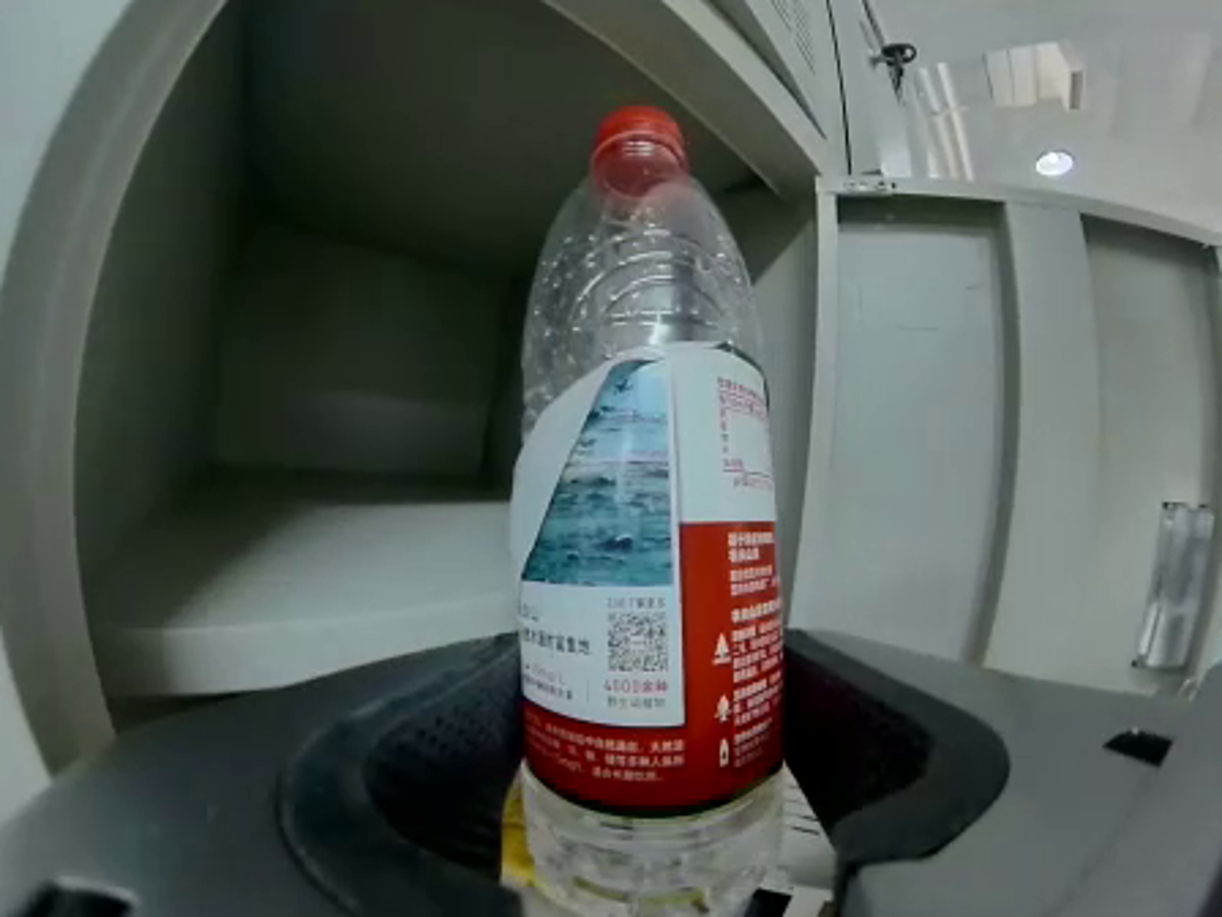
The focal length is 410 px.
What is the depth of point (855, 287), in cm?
19.7
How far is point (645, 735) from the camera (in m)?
0.060
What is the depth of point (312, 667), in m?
0.091
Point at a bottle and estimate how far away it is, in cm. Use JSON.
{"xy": [647, 500], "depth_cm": 6.8}
